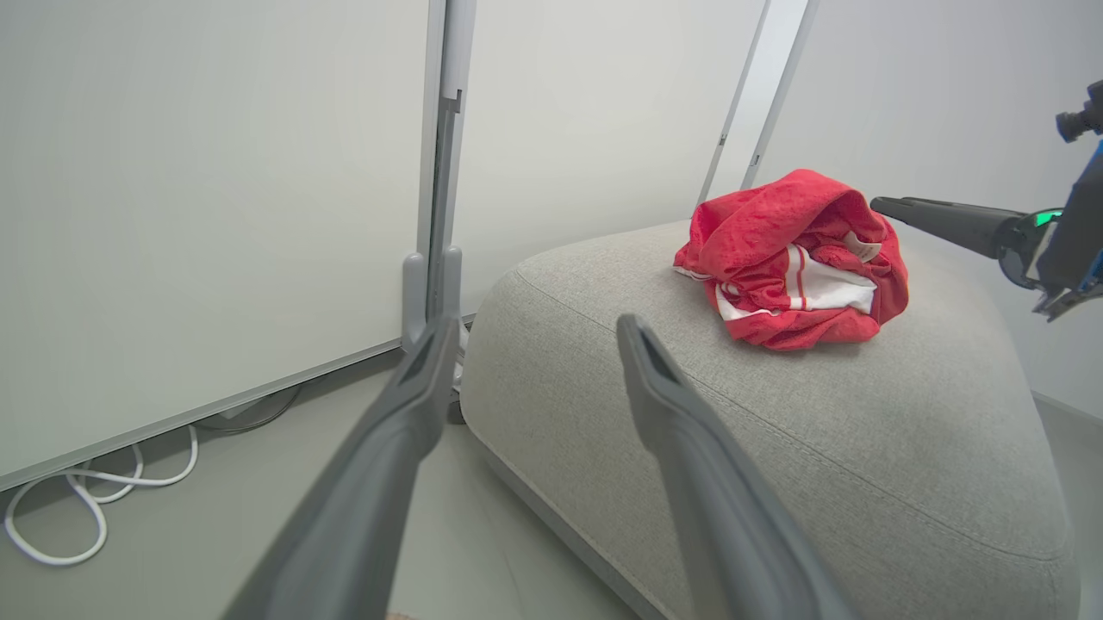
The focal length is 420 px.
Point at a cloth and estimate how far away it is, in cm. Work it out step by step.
Location: (790, 252)
Opposite edges: (763, 186), (816, 342)
Span in the image = √((816 - 763)² + (342 - 186)²) = 165 px
True span ≈ 14.0 cm
Distance = focal length · true span / span in the image = 420 · 14.0 / 165 = 35.6 cm
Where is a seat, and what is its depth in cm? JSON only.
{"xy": [886, 427], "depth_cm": 29.8}
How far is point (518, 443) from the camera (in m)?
0.476
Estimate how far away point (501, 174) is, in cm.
77.1
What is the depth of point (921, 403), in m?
0.322
